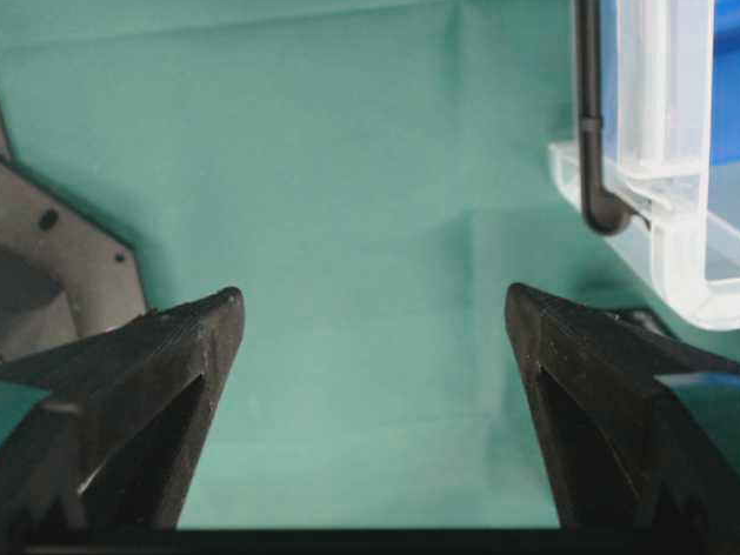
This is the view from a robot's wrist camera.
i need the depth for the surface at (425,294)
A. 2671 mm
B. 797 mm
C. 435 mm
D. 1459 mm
C.
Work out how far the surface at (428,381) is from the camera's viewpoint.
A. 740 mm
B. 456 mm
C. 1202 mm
B.
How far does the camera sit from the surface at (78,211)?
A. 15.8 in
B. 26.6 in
A.
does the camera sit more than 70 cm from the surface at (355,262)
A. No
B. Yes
A.
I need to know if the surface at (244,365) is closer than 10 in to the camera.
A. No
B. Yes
A.
